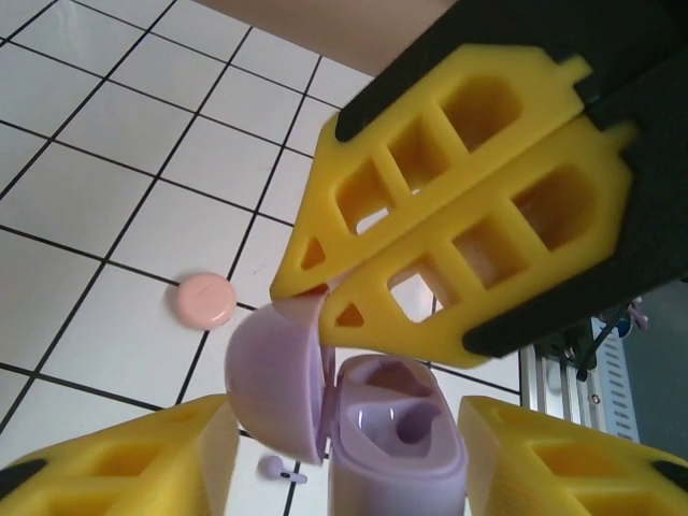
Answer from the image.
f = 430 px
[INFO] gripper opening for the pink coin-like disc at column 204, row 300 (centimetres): 5.1
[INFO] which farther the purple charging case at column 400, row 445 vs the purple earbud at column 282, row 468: purple earbud
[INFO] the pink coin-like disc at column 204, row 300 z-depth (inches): 13.5
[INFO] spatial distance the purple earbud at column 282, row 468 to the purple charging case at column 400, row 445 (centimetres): 28.5
